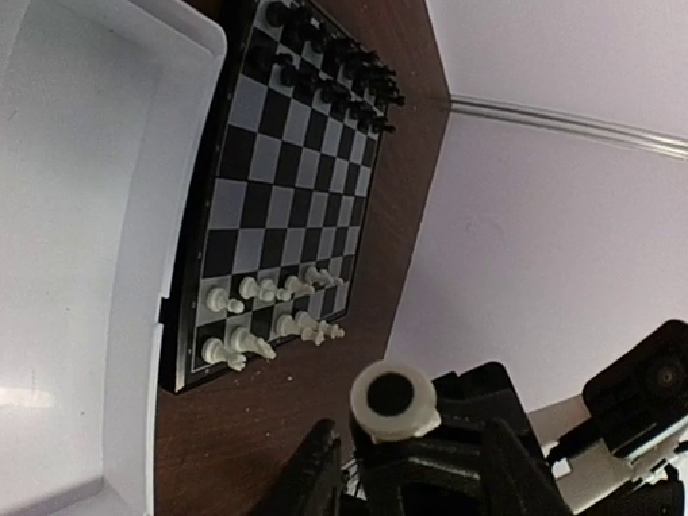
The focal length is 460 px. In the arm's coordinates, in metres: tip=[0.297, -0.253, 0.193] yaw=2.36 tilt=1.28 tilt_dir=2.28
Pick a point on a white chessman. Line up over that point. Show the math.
White chessman: at (215, 353)
Where the gripper would land: (405, 439)
Error right in the picture ≈ 0.089 m, ignoring height (the point only appears left of the landing spot because of the viewpoint)
Error up in the picture ≈ -0.122 m, ignoring height (the point only appears above the landing spot because of the viewpoint)
Picture right, in the arm's axes = (cos(yaw), sin(yaw)) = (cos(2.36), sin(2.36)) = (-0.710, 0.704)
Picture up, in the arm's axes = (-sin(yaw), cos(yaw)) = (-0.704, -0.710)
Move = error right × picture right + error up × picture up = 0.089 × (-0.710, 0.704) + (-0.122) × (-0.704, -0.710) = (0.023, 0.149) m
Goal = tip + move = (0.297, -0.253) + (0.023, 0.149) = (0.320, -0.104) m
Distance to move = √(0.023² + 0.149²) = 0.151 m
Lined up to begin with (within 0.02 m)? 0.151 ≥ 0.02, so no
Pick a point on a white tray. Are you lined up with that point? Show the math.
White tray: at (89, 69)
Where the gripper would land: (405, 439)
Error right in the picture ≈ 0.070 m, ignoring height (the point only appears left of the landing spot because of the viewpoint)
Error up in the picture ≈ 0.066 m
Picture right, in the arm's axes = (cos(yaw), sin(yaw)) = (cos(2.36), sin(2.36)) = (-0.710, 0.704)
Picture up, in the arm's axes = (-sin(yaw), cos(yaw)) = (-0.704, -0.710)
Move = error right × picture right + error up × picture up = 0.070 × (-0.710, 0.704) + 0.066 × (-0.704, -0.710) = (-0.096, 0.002) m
Goal = tip + move = (0.297, -0.253) + (-0.096, 0.002) = (0.201, -0.251) m
Distance to move = √((-0.096)² + 0.002²) = 0.096 m
Lined up (within 0.02 m)? 0.096 ≥ 0.02, so no
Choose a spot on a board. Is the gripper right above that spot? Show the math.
Board: at (279, 192)
Where the gripper would land: (405, 439)
Error right in the picture ≈ 0.196 m, ignoring height (the point only appears left of the landing spot because of the viewpoint)
Error up in the picture ≈ -0.057 m, ignoring height (the point only appears above the landing spot because of the viewpoint)
Picture right, in the arm's axes = (cos(yaw), sin(yaw)) = (cos(2.36), sin(2.36)) = (-0.710, 0.704)
Picture up, in the arm's axes = (-sin(yaw), cos(yaw)) = (-0.704, -0.710)
Move = error right × picture right + error up × picture up = 0.196 × (-0.710, 0.704) + (-0.057) × (-0.704, -0.710) = (-0.099, 0.178) m
Goal = tip + move = (0.297, -0.253) + (-0.099, 0.178) = (0.198, -0.075) m
Distance to move = √((-0.099)² + 0.178²) = 0.204 m
Lined up (within 0.02 m)? 0.204 ≥ 0.02, so no
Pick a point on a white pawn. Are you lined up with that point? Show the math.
White pawn: at (249, 287)
Where the gripper would land: (405, 439)
Error right in the picture ≈ 0.138 m, ignoring height (the point only appears left of the landing spot because of the viewpoint)
Error up in the picture ≈ -0.102 m, ignoring height (the point only appears above the landing spot because of the viewpoint)
Picture right, in the arm's axes = (cos(yaw), sin(yaw)) = (cos(2.36), sin(2.36)) = (-0.710, 0.704)
Picture up, in the arm's axes = (-sin(yaw), cos(yaw)) = (-0.704, -0.710)
Move = error right × picture right + error up × picture up = 0.138 × (-0.710, 0.704) + (-0.102) × (-0.704, -0.710) = (-0.026, 0.170) m
Goal = tip + move = (0.297, -0.253) + (-0.026, 0.170) = (0.271, -0.083) m
Distance to move = √((-0.026)² + 0.170²) = 0.172 m
Lined up (within 0.02 m)? 0.172 ≥ 0.02, so no
